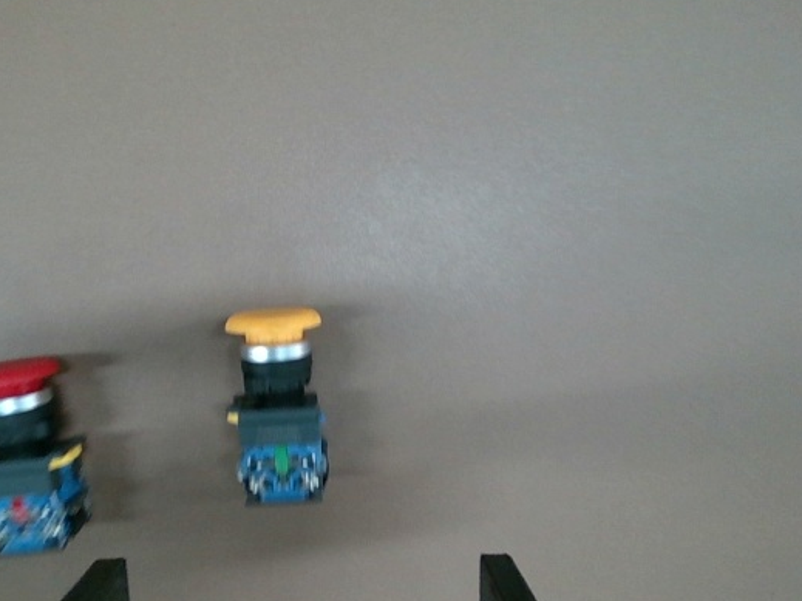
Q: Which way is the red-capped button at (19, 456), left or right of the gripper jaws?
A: I'm going with left.
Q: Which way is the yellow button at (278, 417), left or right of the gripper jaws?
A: I'm going with left.
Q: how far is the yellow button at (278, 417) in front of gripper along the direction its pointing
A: 9 cm forward.
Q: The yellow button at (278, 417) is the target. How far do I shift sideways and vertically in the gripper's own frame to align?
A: Shift 1 cm left and 2 cm up.
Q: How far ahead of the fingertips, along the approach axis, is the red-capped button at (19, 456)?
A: Roughly 9 cm.
